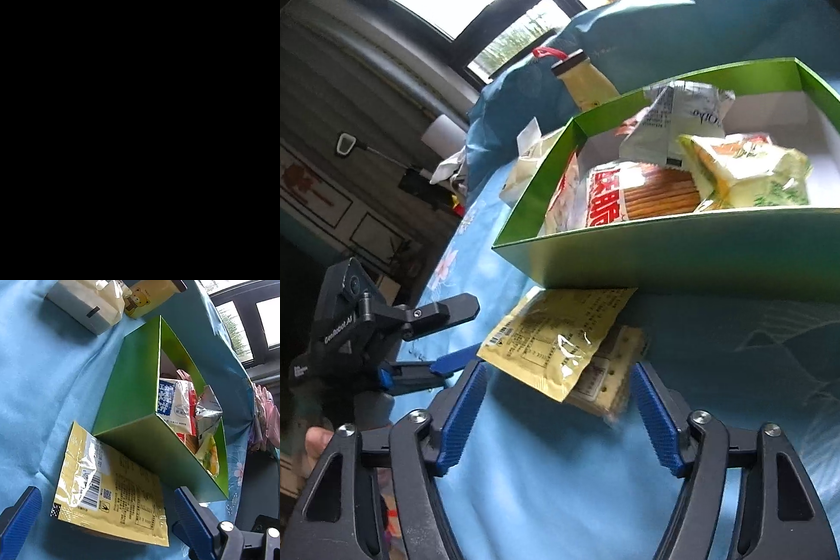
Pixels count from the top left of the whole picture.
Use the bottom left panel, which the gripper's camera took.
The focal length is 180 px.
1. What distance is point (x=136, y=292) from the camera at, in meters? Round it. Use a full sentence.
Seen from the camera, point (x=136, y=292) lies at a depth of 0.30m.
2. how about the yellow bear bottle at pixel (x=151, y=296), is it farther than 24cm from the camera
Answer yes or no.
yes
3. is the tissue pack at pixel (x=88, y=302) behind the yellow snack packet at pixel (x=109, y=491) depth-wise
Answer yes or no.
yes
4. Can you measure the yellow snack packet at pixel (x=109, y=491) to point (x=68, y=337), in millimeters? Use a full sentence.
The yellow snack packet at pixel (x=109, y=491) and point (x=68, y=337) sit about 165mm from each other.
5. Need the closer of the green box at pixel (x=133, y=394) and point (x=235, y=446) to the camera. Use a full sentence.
Measured from the camera, the closer of the green box at pixel (x=133, y=394) and point (x=235, y=446) is the green box at pixel (x=133, y=394).
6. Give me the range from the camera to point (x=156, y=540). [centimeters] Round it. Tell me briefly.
The depth of point (x=156, y=540) is 14cm.
